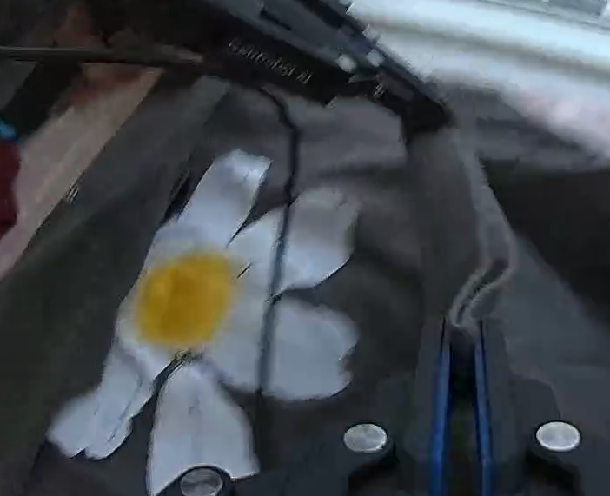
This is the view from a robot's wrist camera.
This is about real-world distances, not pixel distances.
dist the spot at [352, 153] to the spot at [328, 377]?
12.3 centimeters

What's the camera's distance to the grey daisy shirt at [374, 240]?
The depth is 24.8 centimeters.

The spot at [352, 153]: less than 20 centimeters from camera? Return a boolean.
False

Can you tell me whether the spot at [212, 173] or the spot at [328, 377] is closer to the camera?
The spot at [328, 377], I think.

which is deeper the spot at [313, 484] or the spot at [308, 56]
I'd go with the spot at [308, 56].

